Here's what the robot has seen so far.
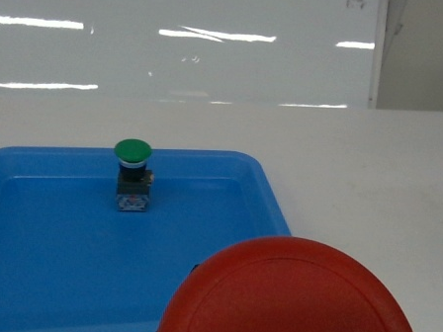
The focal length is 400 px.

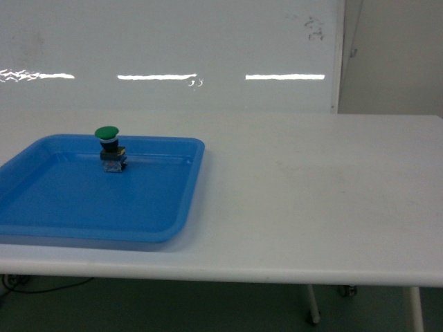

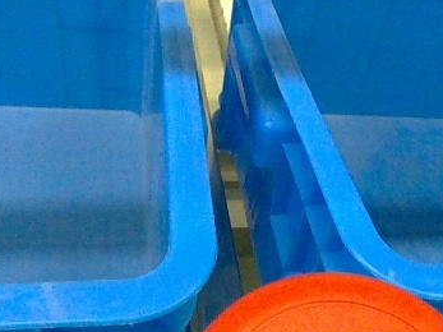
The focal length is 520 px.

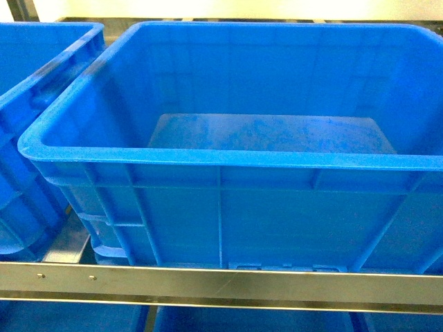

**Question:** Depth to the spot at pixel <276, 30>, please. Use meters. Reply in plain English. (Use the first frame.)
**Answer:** Approximately 0.737 metres.

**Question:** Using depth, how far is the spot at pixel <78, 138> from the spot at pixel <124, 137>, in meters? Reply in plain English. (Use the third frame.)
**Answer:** Around 0.036 metres, point to point.

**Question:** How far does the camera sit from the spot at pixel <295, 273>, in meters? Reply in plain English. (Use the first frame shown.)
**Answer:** I'd estimate 0.070 metres.

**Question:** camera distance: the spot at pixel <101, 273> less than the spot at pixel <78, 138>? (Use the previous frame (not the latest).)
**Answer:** Yes

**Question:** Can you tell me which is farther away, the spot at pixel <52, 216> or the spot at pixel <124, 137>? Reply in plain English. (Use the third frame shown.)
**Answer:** The spot at pixel <124, 137> is further.

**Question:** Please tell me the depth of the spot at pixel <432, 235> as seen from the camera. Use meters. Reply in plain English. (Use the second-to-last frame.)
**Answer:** It's 0.420 metres away.

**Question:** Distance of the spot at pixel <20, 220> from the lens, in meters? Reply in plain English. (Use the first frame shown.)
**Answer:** 0.415 metres or so.

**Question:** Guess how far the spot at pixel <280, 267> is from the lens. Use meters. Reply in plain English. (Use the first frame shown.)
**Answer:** I'd say 0.071 metres.

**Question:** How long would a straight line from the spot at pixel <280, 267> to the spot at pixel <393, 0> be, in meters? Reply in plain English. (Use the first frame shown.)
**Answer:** They're about 0.841 metres apart.

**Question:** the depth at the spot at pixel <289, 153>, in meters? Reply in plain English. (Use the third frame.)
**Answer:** Close to 0.238 metres.

